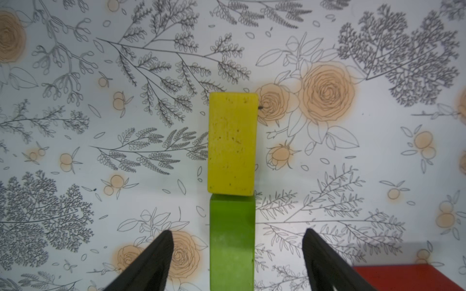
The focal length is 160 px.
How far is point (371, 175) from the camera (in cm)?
12.4
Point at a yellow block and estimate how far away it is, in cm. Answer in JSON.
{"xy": [232, 107], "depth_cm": 9.8}
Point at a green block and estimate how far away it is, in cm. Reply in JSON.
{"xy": [232, 209], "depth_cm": 10.4}
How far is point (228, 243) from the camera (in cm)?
10.6
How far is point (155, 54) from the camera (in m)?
0.127
